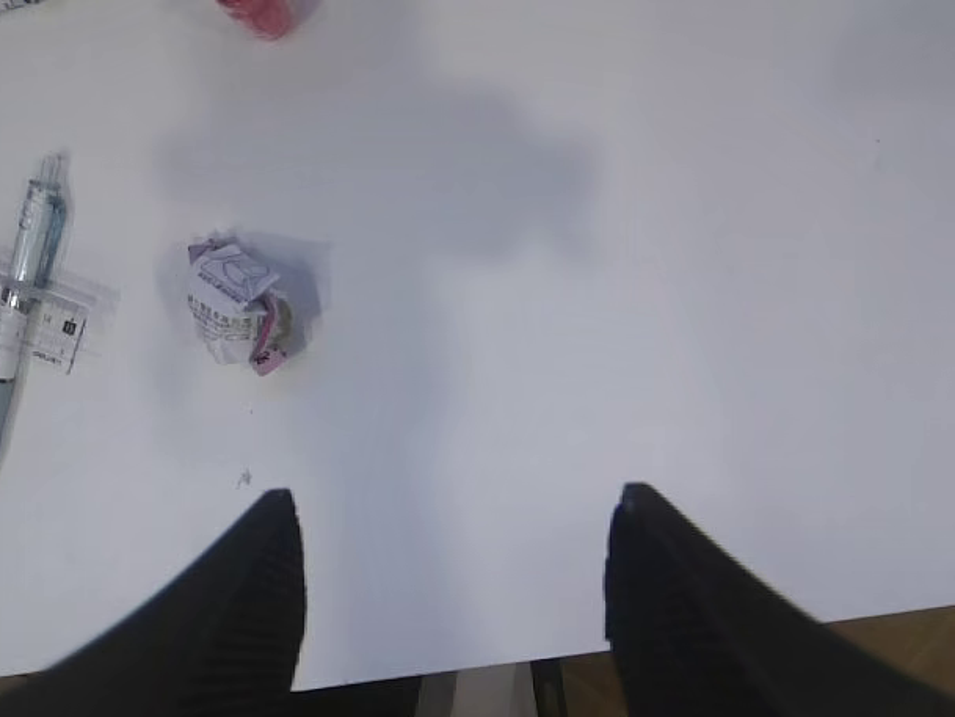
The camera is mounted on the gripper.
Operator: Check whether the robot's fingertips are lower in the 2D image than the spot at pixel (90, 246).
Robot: yes
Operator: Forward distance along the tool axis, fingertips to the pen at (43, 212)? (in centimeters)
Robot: 21.5 centimeters
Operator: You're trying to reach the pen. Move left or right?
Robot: left
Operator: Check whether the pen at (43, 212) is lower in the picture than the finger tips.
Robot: no
